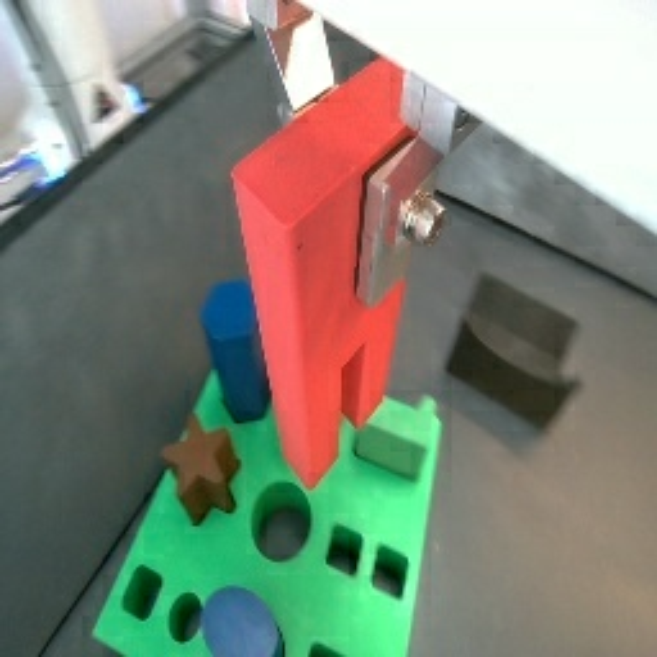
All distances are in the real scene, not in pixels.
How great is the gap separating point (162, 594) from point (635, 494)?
459 mm

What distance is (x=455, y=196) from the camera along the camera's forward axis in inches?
24.24

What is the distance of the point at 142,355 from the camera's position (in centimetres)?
40.4

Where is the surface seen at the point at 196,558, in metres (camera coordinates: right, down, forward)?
(-0.103, 0.142, 0.332)

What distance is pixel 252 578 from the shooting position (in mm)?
324

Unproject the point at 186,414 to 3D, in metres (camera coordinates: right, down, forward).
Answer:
(-0.145, 0.067, 0.432)

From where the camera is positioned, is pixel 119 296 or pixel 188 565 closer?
pixel 188 565

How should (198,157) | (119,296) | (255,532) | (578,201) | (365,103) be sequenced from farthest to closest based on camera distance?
1. (578,201)
2. (198,157)
3. (119,296)
4. (255,532)
5. (365,103)

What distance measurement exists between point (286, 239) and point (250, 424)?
0.942 ft

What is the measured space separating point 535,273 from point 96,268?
0.539m

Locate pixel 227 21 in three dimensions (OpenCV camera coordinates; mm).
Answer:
(-231, -573, 983)

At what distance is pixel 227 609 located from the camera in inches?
10.61

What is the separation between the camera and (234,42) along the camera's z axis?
507mm

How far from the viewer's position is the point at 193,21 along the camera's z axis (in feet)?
3.200

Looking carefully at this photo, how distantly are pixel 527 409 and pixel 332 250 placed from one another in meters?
0.379

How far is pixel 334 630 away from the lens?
12.11 inches

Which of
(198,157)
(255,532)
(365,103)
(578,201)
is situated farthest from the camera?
(578,201)

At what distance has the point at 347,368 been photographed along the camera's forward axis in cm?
21.6

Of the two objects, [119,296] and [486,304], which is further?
[486,304]

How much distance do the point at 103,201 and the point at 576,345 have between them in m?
0.551

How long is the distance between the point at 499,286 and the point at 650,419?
19.6 centimetres

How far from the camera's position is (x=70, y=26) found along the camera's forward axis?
1.535 feet

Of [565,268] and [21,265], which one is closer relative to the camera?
[21,265]
